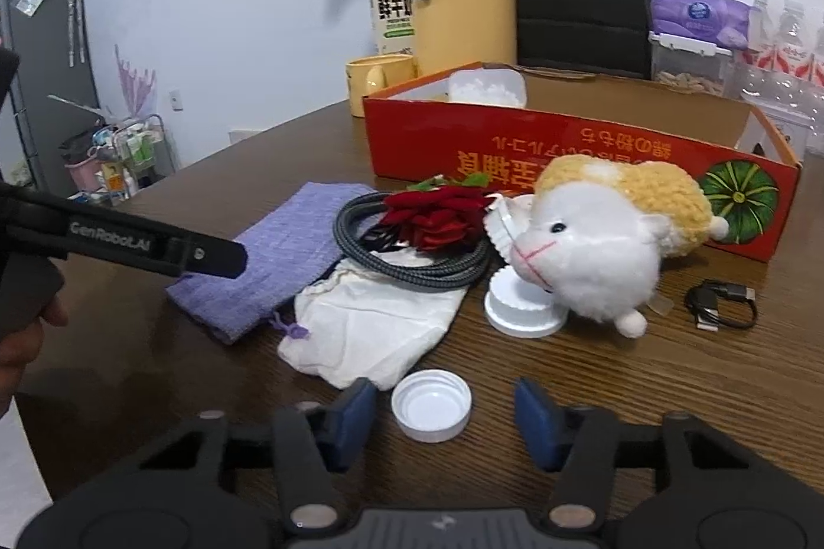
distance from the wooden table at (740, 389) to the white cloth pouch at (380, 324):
6.6 inches
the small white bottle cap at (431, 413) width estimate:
1.2 inches
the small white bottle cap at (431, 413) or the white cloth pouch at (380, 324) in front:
the small white bottle cap
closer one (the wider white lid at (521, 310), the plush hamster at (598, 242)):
the plush hamster
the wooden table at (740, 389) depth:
6.3 inches
